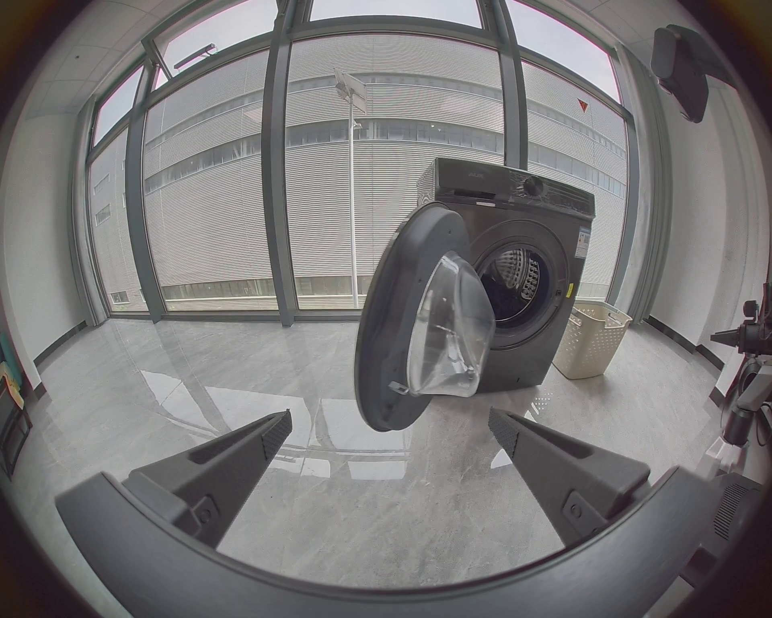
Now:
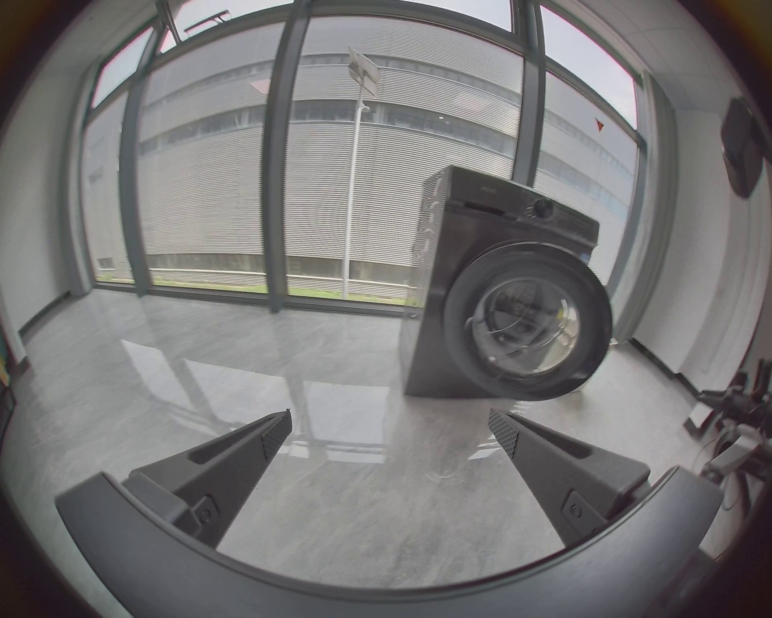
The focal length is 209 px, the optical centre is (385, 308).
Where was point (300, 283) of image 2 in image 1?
[311, 302]
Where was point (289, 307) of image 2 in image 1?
[301, 320]
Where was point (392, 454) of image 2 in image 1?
[410, 454]
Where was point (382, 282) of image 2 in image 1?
hidden
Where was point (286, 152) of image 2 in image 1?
[285, 173]
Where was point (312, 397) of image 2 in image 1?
[326, 403]
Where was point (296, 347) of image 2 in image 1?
[309, 358]
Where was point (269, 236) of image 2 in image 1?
[276, 256]
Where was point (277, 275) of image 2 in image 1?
[287, 291]
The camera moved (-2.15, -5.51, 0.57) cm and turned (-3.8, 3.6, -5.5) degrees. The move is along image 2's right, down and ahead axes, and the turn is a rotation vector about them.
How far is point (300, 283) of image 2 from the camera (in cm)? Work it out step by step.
Match in image 1: (311, 302)
Lens distortion: small
With the camera's turn undone = (311, 302) rotated by (3.8, -3.6, 5.5) degrees = (297, 280)
Shift in x = 297 − 300 = -3 px, too small to triangulate
Estimated depth ≈ 140.1 cm
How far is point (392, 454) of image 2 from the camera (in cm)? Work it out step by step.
Match in image 1: (410, 454)
Lens distortion: too large to triangulate
Estimated depth ≈ 60.7 cm
